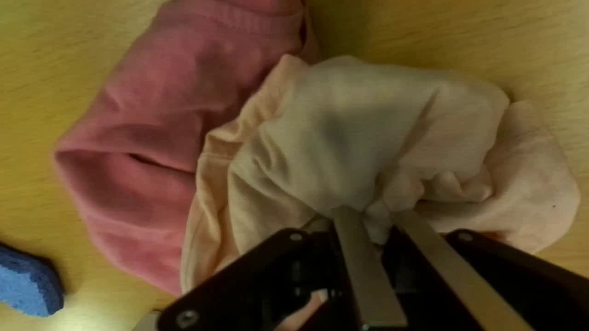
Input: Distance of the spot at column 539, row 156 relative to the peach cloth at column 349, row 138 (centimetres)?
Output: 8.0 centimetres.
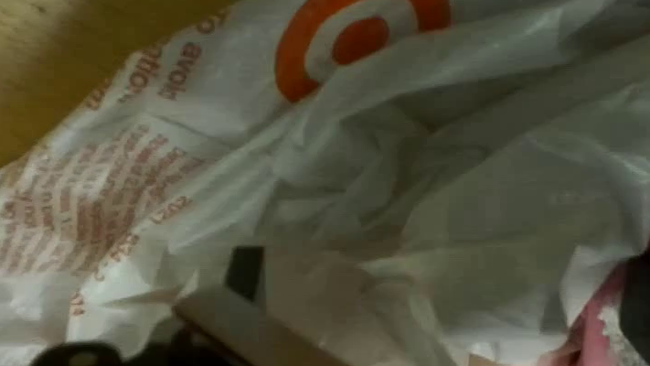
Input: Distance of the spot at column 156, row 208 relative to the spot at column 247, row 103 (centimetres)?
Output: 3.9 centimetres.
